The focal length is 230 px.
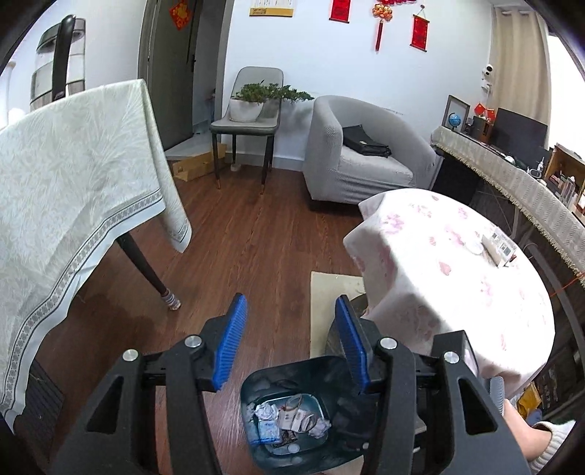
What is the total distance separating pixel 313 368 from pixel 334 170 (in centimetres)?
92.9

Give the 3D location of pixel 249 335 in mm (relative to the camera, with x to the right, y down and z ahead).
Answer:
(-133, 310, 687)

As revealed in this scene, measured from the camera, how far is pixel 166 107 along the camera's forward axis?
5.779ft

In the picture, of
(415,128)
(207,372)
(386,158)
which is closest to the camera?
(207,372)

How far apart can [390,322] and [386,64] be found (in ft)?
5.745

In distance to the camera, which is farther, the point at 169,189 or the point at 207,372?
the point at 169,189

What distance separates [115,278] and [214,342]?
1.001m

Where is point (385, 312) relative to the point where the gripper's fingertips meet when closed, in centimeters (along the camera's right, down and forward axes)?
(12.4, 5.7, 13.4)

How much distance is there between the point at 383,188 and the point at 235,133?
893mm

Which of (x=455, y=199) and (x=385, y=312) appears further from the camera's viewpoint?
(x=455, y=199)

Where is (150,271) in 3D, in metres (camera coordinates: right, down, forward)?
(-0.412, 0.087, 0.565)

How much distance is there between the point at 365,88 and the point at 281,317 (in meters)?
1.600

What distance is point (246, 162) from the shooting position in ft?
5.675

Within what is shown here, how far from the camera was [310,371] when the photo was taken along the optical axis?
429 mm

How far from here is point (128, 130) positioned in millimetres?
286

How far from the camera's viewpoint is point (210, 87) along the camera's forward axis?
6.979 ft

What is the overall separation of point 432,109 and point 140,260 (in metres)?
2.058

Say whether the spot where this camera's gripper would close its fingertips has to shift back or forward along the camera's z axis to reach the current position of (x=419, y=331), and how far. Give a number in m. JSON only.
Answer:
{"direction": "forward", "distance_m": 0.094}

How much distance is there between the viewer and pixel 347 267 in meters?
0.983

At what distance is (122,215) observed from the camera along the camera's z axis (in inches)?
13.06

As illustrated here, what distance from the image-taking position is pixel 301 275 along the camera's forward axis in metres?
0.919

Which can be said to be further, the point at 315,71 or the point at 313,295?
the point at 315,71

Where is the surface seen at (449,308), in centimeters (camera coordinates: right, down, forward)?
(18.8, 7.9, 20.9)

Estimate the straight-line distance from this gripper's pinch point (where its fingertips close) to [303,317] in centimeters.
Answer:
67.9

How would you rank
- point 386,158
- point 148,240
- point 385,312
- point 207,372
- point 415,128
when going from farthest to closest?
point 415,128, point 386,158, point 148,240, point 385,312, point 207,372

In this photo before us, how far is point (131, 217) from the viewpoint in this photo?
353mm

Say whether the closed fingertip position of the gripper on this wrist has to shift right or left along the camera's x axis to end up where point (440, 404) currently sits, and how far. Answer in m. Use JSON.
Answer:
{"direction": "right", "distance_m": 0.049}
